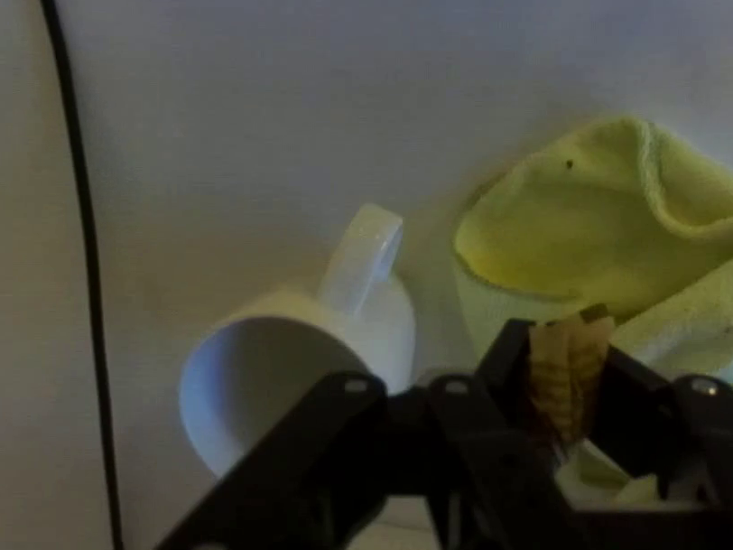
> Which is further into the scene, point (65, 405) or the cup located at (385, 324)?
point (65, 405)
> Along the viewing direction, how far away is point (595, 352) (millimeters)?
140
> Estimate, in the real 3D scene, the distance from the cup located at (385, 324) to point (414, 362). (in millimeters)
83
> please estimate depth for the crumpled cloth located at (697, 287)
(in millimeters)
258
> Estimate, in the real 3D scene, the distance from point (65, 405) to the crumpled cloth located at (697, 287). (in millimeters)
359
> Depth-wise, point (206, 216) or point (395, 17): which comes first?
point (395, 17)
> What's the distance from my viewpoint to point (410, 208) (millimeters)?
316
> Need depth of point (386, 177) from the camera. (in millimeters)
315
